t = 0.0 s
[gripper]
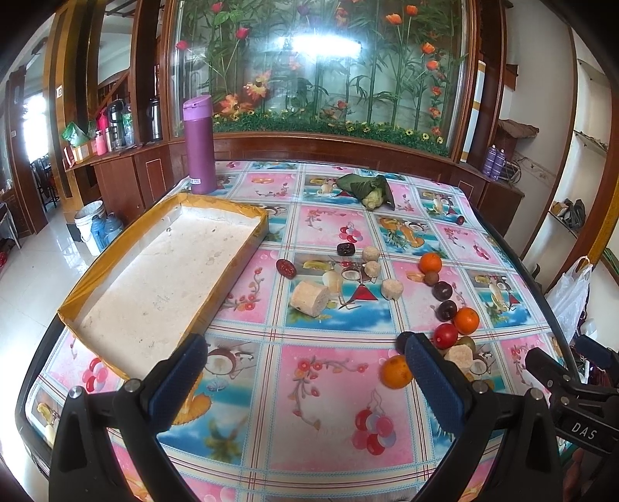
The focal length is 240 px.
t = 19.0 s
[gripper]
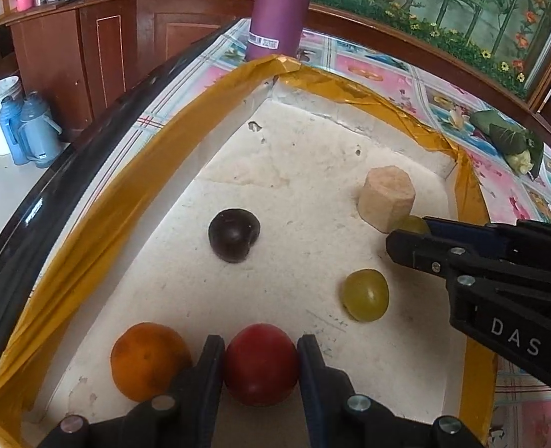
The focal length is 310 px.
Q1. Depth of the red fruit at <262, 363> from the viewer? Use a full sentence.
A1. The red fruit at <262, 363> appears at a camera distance of 9.7 cm.

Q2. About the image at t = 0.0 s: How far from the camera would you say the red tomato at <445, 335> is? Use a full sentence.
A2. From the lens, the red tomato at <445, 335> is about 21.9 cm away.

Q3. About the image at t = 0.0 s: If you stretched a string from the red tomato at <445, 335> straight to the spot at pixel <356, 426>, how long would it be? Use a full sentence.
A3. The segment joining the red tomato at <445, 335> and the spot at pixel <356, 426> has a length of 13.5 cm.

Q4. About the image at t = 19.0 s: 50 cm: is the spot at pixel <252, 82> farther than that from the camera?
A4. Nope.

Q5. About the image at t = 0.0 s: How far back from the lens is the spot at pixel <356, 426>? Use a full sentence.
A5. The camera is separated from the spot at pixel <356, 426> by 16.8 cm.

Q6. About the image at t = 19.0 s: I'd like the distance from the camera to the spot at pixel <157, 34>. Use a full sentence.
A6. Along the camera's viewing axis, the spot at pixel <157, 34> is 104.3 cm out.

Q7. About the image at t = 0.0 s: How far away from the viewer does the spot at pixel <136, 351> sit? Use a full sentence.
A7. The camera is separated from the spot at pixel <136, 351> by 19.6 cm.

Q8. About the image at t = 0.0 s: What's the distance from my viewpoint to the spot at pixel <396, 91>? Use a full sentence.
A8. From the look of it, the spot at pixel <396, 91> is 102.6 cm from the camera.

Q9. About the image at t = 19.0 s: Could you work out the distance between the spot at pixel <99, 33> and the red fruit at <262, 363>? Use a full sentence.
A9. The spot at pixel <99, 33> and the red fruit at <262, 363> are 136.9 cm apart.

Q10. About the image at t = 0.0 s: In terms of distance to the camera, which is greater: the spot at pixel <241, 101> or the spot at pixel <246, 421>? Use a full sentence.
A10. Of the two, the spot at pixel <241, 101> and the spot at pixel <246, 421>, the farther is the spot at pixel <241, 101>.

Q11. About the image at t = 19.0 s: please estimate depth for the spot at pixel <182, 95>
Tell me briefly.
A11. The depth of the spot at pixel <182, 95> is 24.7 cm.

